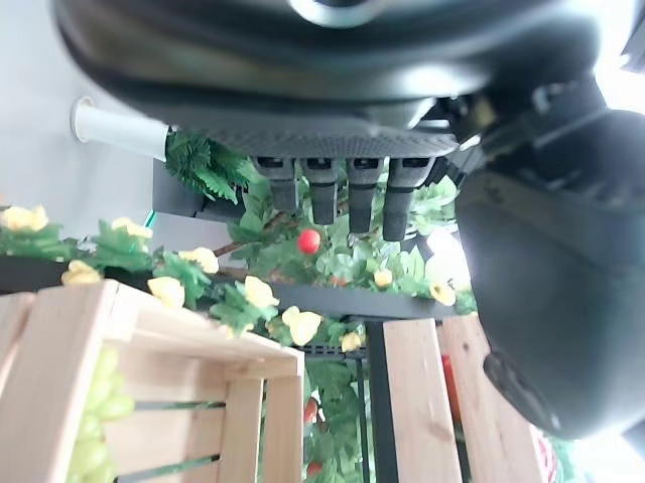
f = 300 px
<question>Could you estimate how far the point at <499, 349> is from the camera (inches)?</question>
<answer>3.2 in</answer>
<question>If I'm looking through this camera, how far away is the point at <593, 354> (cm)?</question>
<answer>6.1 cm</answer>
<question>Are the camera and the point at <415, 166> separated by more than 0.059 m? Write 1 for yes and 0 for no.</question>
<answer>1</answer>
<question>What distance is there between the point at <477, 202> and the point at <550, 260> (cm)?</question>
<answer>1.9 cm</answer>
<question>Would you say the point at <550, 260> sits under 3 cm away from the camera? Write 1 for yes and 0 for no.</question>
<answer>0</answer>
